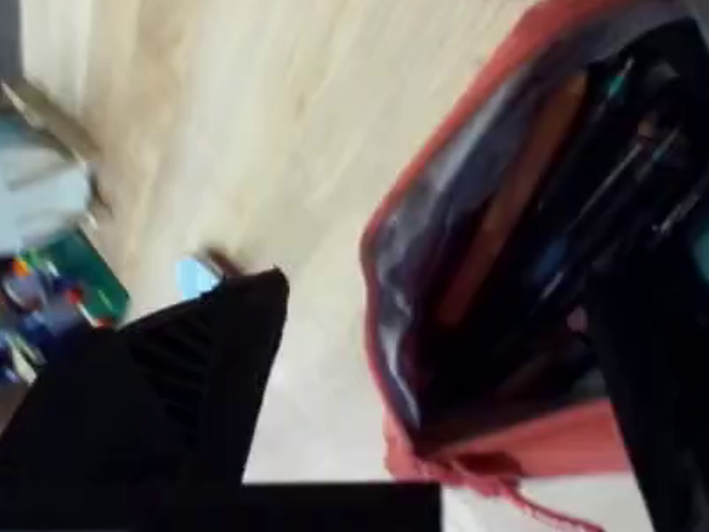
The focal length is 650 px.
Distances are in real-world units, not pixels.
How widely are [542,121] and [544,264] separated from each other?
0.163 feet

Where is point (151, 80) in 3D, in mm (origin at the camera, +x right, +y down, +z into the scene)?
(-132, -122, 442)

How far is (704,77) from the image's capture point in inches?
6.08

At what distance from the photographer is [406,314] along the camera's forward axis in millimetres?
224

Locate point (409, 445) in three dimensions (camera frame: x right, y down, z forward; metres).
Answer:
(0.020, 0.065, 0.239)

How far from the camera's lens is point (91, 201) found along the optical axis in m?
0.623

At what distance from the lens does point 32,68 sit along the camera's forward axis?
586 mm

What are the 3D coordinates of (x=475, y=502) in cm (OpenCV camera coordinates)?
(7.6, 14.7, 40.4)

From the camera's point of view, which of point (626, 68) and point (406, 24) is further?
point (406, 24)

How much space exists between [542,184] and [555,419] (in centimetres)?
7.6

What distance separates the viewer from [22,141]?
21.48 inches

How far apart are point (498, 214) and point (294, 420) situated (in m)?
0.380

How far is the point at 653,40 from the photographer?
0.523 feet

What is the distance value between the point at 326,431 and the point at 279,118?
0.261 metres

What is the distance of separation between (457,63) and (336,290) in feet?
0.610

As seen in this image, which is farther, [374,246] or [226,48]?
[226,48]

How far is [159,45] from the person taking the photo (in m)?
0.411

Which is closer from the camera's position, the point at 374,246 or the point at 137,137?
the point at 374,246

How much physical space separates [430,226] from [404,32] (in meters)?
0.103

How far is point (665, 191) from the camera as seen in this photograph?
17.4 cm

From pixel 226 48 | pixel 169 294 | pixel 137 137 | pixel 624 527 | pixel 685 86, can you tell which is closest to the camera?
pixel 685 86

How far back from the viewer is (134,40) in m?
0.431

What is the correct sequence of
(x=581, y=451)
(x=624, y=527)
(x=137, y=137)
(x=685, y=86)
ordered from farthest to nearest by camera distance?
(x=137, y=137), (x=624, y=527), (x=581, y=451), (x=685, y=86)
